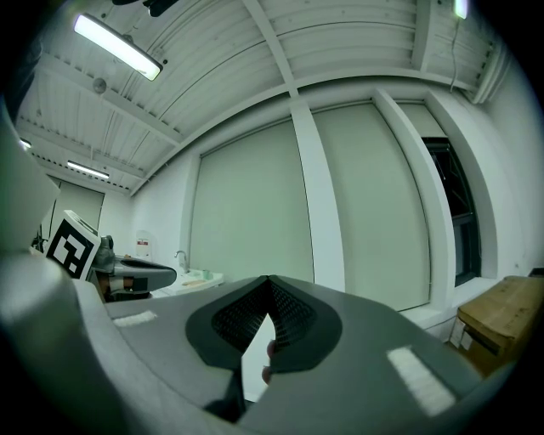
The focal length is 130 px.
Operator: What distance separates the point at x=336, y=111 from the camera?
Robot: 1096 mm
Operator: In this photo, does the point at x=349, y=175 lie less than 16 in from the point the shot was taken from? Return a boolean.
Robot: false
